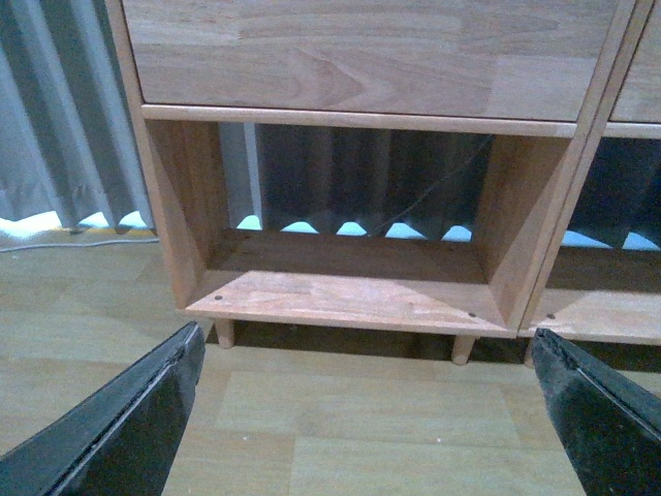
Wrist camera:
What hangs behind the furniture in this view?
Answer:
A long pleated curtain hangs behind the furniture.
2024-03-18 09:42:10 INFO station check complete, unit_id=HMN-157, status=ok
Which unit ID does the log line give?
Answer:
The log line gives the unit ID HMN-157.
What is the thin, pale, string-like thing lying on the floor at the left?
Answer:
A cable
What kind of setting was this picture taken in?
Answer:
It is an indoor room with a wood-look floor.
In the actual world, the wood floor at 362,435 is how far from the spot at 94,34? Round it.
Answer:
Approximately 0.93 m.
